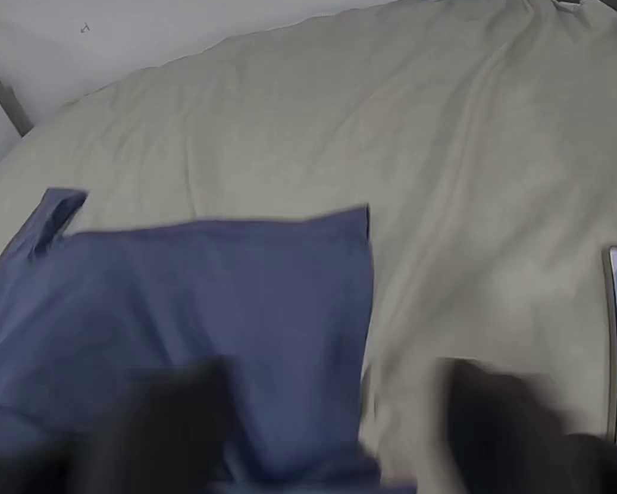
- Which is closer to where the photo was taken from, the point at (427,72) or the point at (517,198)?
= point at (517,198)
- If you measured from the camera, would the point at (360,103) or the point at (280,294) be closer?
= point at (280,294)
- i need the depth for the point at (577,94)
I need it in centimeters. A rough figure will do.
= 29
- What's the range from the camera to the point at (472,346), in centimeters? A rough figure will do.
= 20
- Estimate the distance that separates the point at (280,294) and the point at (577,94). I need it in centimeters. A rough figure will do.
= 41
- Find the distance between the point at (309,187) and the camera. I need it in centimeters. A rough figure will do.
= 33
- What is the direct line distance between the point at (427,72) and the point at (517,198), in centimeters? A rough figure will do.
= 26
